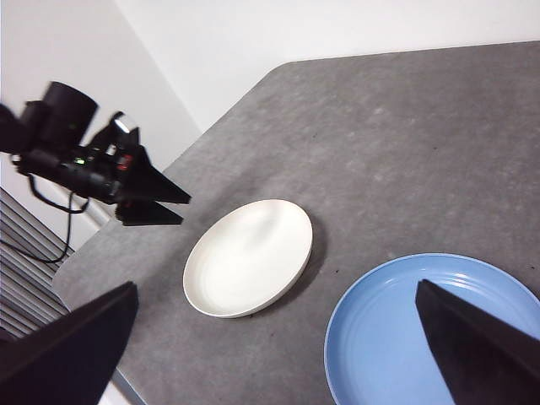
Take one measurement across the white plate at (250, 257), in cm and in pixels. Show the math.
Actual size ≈ 19.8 cm
Edges: (195, 307), (302, 210)
Apparent size = √((302 - 195)² + (307 - 210)²) = 144 px
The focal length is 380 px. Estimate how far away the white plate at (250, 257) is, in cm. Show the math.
Depth = focal length × actual size / apparent size = 380 × 19.8 / 144 = 52.2 cm
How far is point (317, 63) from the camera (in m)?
0.94
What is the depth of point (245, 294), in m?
0.50
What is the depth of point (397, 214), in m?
0.50
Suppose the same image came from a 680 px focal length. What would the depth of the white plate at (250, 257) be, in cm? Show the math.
Depth = focal length × actual size / apparent size = 680 × 19.8 / 144 = 93.5 cm
